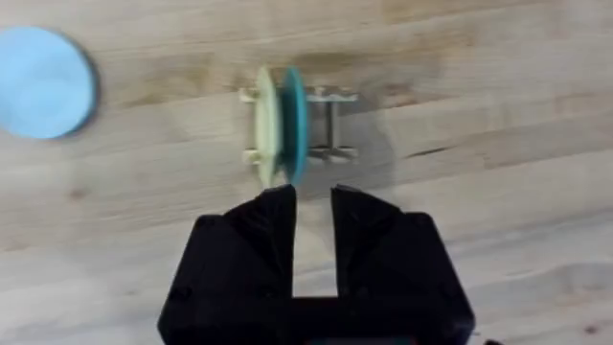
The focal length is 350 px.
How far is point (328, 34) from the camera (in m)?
0.39
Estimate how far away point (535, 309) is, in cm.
44.9
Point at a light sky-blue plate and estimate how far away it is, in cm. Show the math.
Position in the image: (48, 76)
Edges: (48, 31), (48, 138)
Size in pixels = 138 - 31 = 107 px
Real size ~ 11.1 cm
Distance from the camera = focal length * real size / size in pixels = 350 * 11.1 / 107 = 36.3 cm
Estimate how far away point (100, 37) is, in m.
0.37
